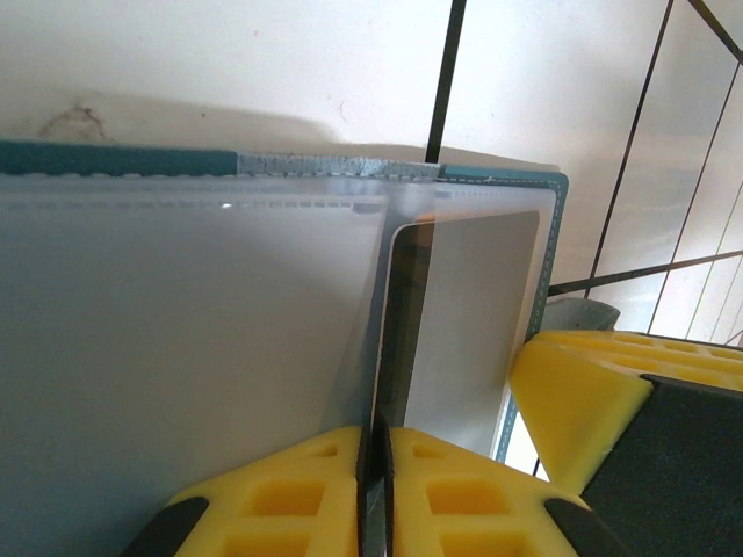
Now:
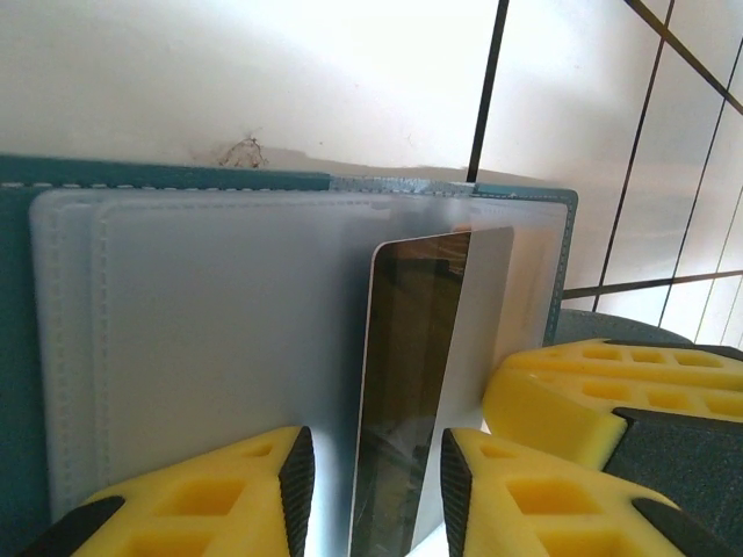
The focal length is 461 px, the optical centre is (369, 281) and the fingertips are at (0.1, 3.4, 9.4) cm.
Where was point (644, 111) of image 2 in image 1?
[650, 75]
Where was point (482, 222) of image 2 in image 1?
[452, 210]
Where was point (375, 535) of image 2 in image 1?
out of view
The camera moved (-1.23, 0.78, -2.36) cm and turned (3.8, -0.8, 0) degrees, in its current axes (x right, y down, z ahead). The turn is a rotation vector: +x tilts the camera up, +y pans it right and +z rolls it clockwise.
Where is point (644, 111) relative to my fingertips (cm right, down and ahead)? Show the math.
Match in image 1: (650, 75)
Lens distortion: small
Without the rotation = (650, 75) rotated by (-3.8, 0.8, 0) degrees = (651, 109)
Disparity in x = 651 − 644 = 7 px, too small to triangulate
Depth by eye ≈ 17.6 cm
Right of the camera ≈ 10.7 cm
Down from the camera ≈ -6.6 cm
From the fingertips = (right, down, depth) − fingertips = (10.7, -6.6, 17.6) − (0.1, 3.4, 9.4) = (10.6, -10.0, 8.2) cm
Between the fingers? no
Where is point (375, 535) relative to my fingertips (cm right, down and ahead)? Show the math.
Match in image 1: out of view, so can't triangulate
Depth by eye ≈ 11.0 cm
Right of the camera = (x − centre x) × depth / focal length = (375 − 369) × 11.0 / 461 = 0.1 cm
Down from the camera = (y − centre y) × depth / focal length = (535 − 281) × 11.0 / 461 = 6.1 cm
From the fingertips = (right, down, depth) − fingertips = (0.1, 6.1, 11.0) − (0.1, 3.4, 9.4) = (0.0, 2.7, 1.6) cm
Between the fingers? no
